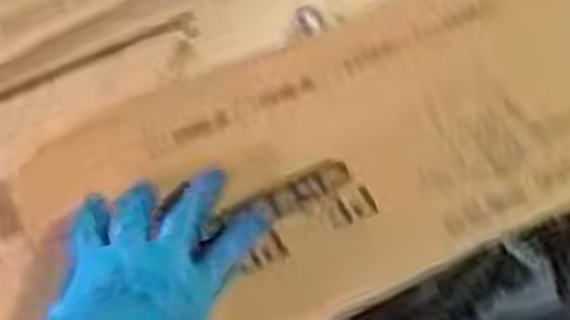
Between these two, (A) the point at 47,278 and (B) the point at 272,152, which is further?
(B) the point at 272,152

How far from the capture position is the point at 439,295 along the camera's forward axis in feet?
2.480

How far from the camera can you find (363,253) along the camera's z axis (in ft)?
2.375

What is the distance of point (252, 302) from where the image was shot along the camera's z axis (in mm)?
725

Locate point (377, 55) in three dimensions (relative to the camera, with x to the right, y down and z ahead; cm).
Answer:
(6.1, -7.0, 79.6)

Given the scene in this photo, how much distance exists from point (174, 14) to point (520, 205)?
0.878 feet

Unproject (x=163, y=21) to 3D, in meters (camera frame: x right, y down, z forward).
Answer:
(-0.081, -0.093, 0.813)

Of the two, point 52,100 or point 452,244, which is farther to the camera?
point 52,100

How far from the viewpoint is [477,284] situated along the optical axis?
75.0 cm

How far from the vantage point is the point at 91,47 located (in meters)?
0.799

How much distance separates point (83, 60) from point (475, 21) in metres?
0.263

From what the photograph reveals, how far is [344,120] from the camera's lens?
2.518 ft

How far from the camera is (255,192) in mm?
754

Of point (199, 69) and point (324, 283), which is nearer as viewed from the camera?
point (324, 283)

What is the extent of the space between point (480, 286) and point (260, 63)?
21.1cm

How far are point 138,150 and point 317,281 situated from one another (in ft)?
0.481

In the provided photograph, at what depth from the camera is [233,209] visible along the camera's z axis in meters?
0.752

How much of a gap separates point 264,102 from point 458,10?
144 millimetres

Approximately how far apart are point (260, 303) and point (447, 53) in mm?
209

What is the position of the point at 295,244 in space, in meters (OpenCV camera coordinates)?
(0.007, 0.052, 0.730)

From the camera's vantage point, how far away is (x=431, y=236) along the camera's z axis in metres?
0.721
